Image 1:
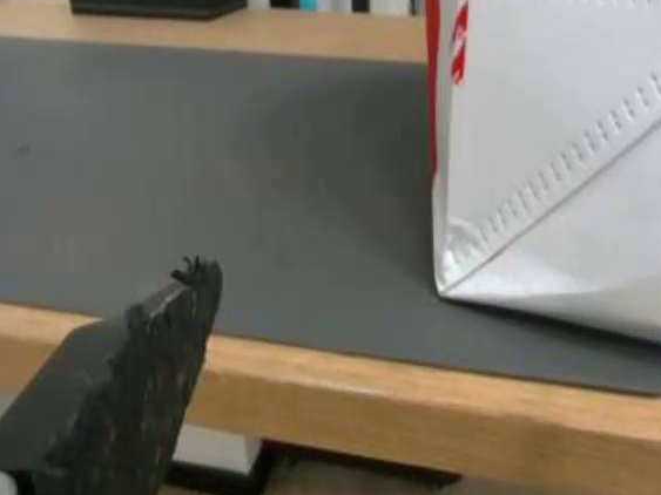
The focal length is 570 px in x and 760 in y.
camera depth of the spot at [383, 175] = 38.5 centimetres
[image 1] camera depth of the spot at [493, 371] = 23.6 centimetres
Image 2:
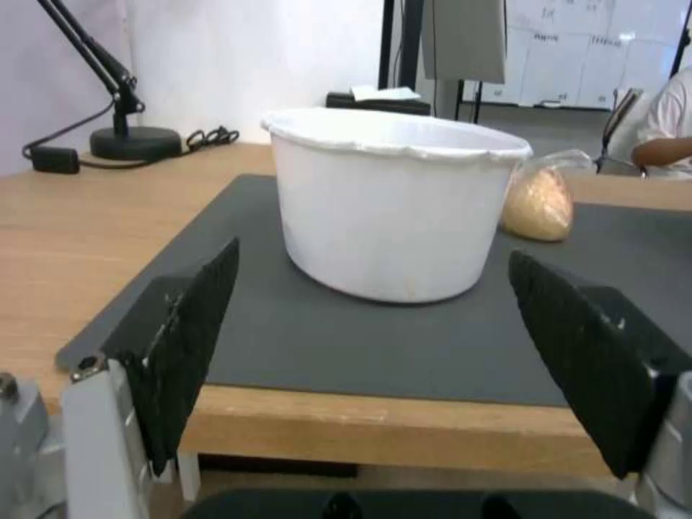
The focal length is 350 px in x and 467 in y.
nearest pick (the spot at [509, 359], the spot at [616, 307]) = the spot at [616, 307]
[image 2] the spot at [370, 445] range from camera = 21.1 centimetres
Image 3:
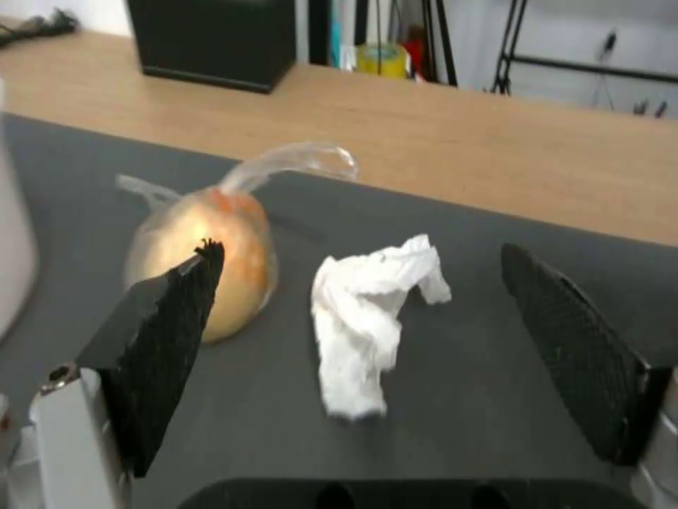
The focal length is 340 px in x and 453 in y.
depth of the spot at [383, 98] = 47.6 centimetres
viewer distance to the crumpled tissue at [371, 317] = 19.5 centimetres
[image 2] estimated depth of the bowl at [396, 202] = 23.8 centimetres
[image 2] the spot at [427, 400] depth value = 21.4 centimetres
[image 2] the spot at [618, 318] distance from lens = 8.5 centimetres
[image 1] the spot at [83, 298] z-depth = 29.6 centimetres
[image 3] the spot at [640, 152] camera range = 40.5 centimetres
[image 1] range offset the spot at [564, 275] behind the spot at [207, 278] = 10.7 centimetres
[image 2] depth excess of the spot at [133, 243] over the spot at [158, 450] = 26.5 centimetres
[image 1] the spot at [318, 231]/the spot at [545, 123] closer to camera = the spot at [545, 123]
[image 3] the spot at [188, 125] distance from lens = 40.6 centimetres
